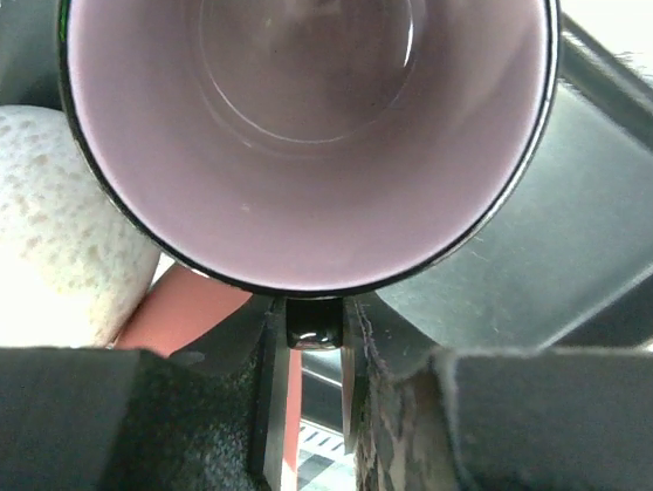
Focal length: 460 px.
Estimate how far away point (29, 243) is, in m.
0.131
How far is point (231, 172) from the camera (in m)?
0.126
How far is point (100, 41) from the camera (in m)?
0.088
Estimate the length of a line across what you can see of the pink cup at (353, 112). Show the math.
Real span ≈ 9.3 cm
Endpoints: (67, 112), (547, 112)
Span in pixels = 547 - 67 = 480 px
